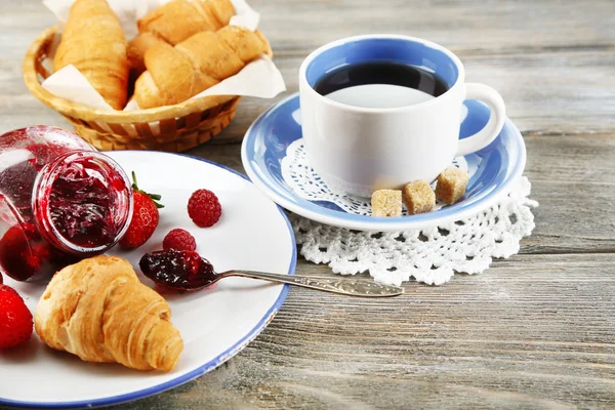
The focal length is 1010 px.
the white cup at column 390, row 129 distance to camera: 21.5 in.
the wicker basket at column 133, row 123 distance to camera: 24.0 in.
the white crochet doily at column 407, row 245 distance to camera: 21.8 in.
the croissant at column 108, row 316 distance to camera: 18.4 in.
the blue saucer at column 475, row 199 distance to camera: 21.4 in.
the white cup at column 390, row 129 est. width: 4.5 in.
